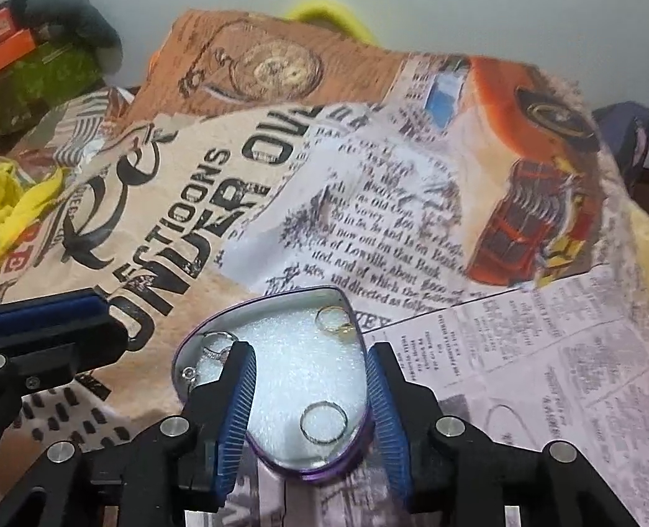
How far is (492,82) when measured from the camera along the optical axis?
1.725ft

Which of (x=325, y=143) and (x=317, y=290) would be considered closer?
(x=317, y=290)

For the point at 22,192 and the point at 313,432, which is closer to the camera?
the point at 313,432

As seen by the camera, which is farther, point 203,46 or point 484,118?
point 203,46

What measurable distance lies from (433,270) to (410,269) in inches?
0.65

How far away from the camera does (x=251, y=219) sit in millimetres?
253

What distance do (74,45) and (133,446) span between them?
1761mm

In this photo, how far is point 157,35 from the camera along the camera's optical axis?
1.260m

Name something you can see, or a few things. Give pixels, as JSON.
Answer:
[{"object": "silver ring", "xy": [323, 421]}]

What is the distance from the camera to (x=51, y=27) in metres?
1.002

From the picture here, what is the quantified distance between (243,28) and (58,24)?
119.1 centimetres

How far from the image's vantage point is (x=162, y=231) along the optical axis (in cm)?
26.8

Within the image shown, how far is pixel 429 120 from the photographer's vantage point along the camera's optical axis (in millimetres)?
472

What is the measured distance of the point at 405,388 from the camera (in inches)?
3.76

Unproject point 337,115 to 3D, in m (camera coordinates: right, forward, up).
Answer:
(0.012, 0.314, 0.128)

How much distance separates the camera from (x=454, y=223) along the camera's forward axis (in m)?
0.254

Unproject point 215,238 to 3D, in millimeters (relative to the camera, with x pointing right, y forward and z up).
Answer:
(-71, 244, 16)

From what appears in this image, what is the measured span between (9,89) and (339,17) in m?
1.291
